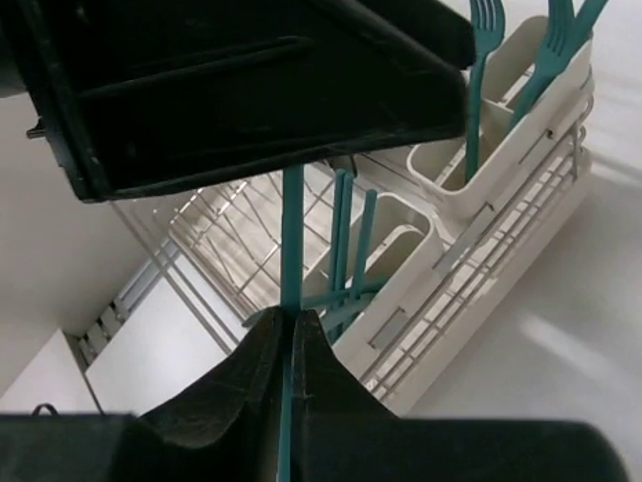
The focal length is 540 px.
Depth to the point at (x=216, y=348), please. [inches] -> ~23.2 inches.
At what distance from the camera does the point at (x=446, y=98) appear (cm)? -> ~11.1 centimeters.
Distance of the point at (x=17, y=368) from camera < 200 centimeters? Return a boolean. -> True
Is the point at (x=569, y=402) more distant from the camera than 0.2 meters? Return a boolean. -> True
